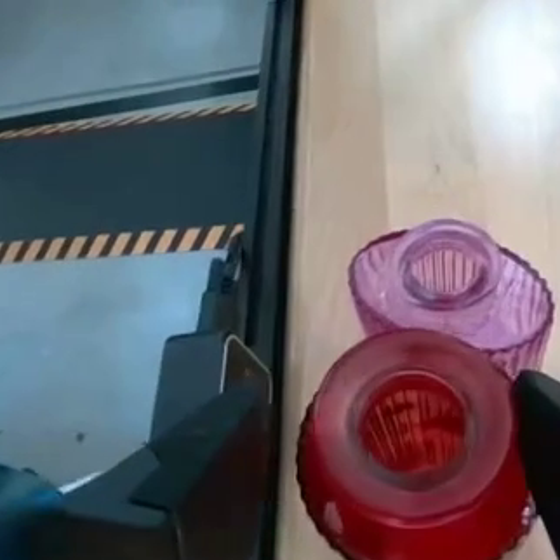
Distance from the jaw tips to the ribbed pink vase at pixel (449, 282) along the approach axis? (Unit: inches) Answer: About 3 in, forward only.
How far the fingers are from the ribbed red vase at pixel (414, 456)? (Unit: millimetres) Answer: approx 15 mm
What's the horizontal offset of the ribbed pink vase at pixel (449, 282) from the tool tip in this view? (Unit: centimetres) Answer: Something like 2 cm to the right.
